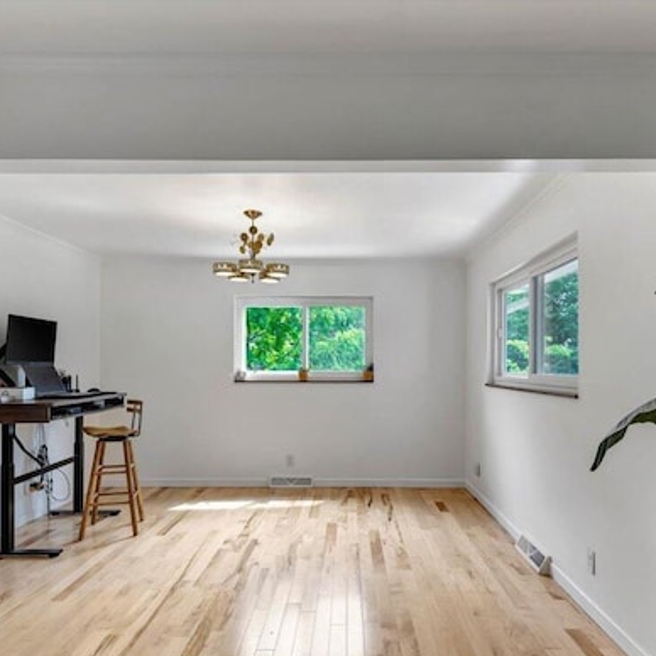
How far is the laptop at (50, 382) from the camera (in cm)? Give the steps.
Edges: (25, 380), (69, 380)
True size ~ 33.2 cm
Size in pixels = 69 - 25 = 44 px
Focal length ~ 580 px
Depth = focal length * true size / size in pixels = 580 * 33.2 / 44 = 437.6 cm
